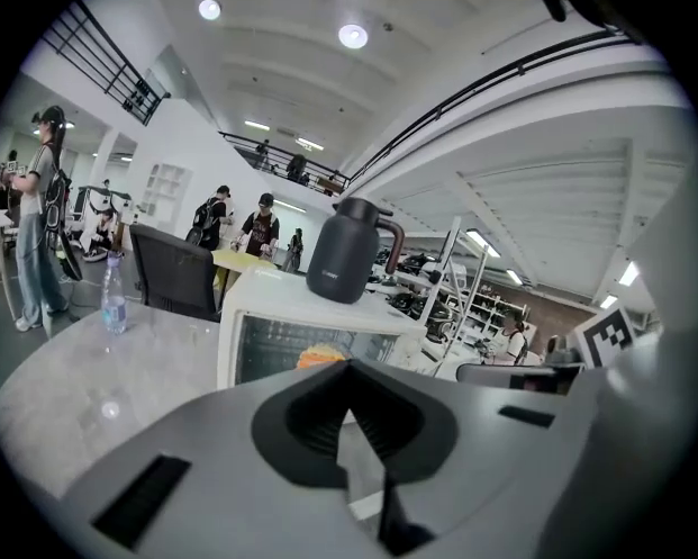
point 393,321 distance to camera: 0.35 m.
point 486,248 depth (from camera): 1.46 m.
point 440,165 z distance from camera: 1.51 m.
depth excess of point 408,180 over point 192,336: 1.69 m.
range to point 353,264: 0.33 m.
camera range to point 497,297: 4.66 m.
